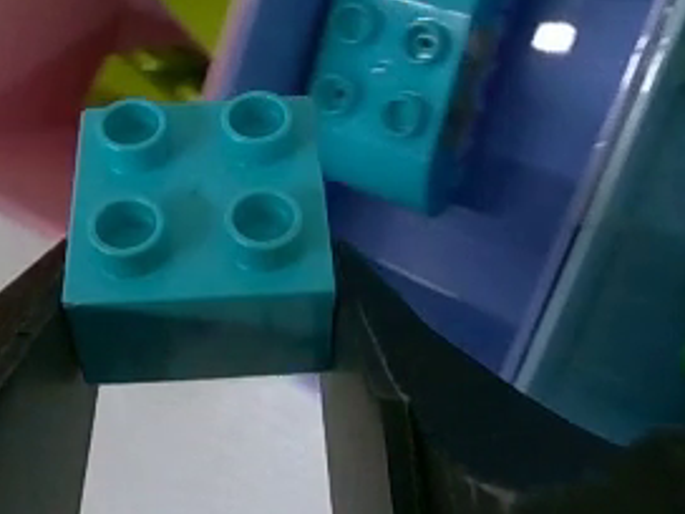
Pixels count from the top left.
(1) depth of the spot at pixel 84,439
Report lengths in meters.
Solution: 0.129 meters
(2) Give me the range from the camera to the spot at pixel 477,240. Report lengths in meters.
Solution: 0.254 meters
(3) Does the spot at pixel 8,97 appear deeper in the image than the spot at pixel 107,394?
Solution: No
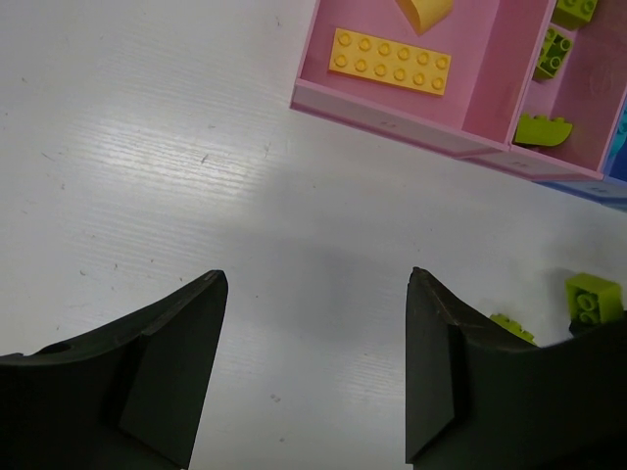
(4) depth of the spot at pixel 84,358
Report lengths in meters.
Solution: 0.062 meters
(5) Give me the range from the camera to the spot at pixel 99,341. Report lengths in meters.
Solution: 0.079 meters
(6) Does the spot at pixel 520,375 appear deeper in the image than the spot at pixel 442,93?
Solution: No
